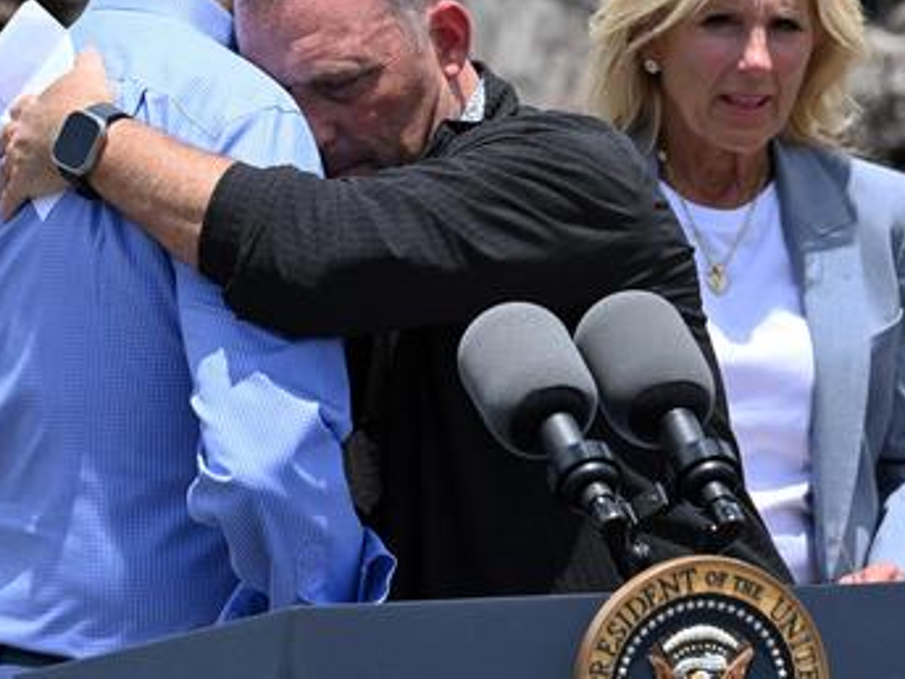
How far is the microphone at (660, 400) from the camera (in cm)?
569.9
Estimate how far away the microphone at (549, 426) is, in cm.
562.5
